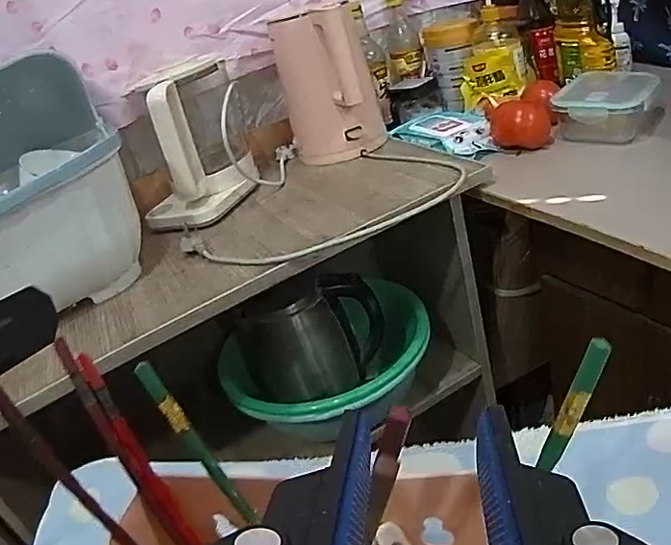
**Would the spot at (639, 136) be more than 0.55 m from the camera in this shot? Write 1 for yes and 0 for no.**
1

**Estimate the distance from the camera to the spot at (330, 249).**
0.686 m

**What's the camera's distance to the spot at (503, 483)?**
0.091 m

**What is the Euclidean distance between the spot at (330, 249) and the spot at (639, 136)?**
0.500 m

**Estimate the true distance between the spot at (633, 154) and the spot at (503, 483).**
0.782 m

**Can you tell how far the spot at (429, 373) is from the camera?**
0.942 m

